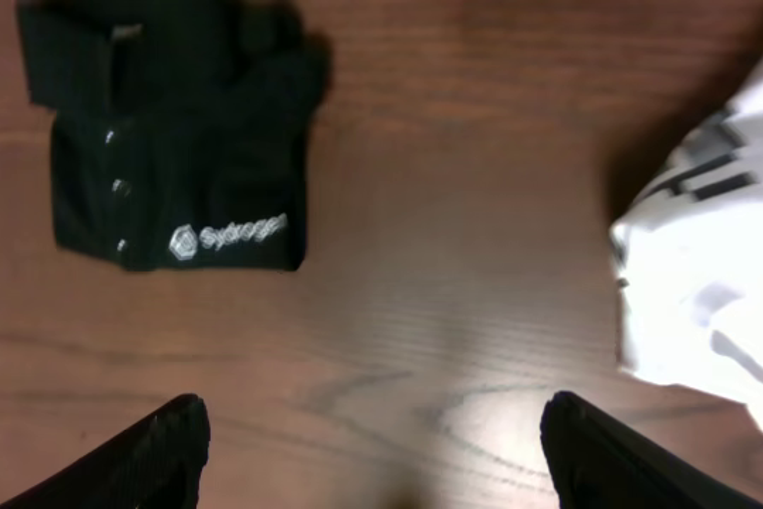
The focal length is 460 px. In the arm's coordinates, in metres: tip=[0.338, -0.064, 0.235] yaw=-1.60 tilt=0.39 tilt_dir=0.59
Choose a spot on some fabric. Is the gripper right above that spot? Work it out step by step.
Fabric: pixel (180, 84)
Going straight down, the gripper lands at: (452, 255)
Gap right in the picture ~ -0.185 m
Gap up in the picture ~ 0.116 m
Picture right, in the arm's axes = (cos(yaw), sin(yaw)) = (cos(-1.60), sin(-1.60)) = (-0.029, -1.000)
Picture up, in the arm's axes = (-sin(yaw), cos(yaw)) = (1.000, -0.029)
Move = gap right * picture right + gap up * picture up = -0.185 * (-0.029, -1.000) + 0.116 * (1.000, -0.029) = (0.121, 0.182) m
Goal = tip + move = (0.338, -0.064) + (0.121, 0.182) = (0.459, 0.118) m
Distance to move = sqrt(0.121**2 + 0.182**2) = 0.219 m
Lined up (within 0.02 m)? 0.219 >= 0.02, so no
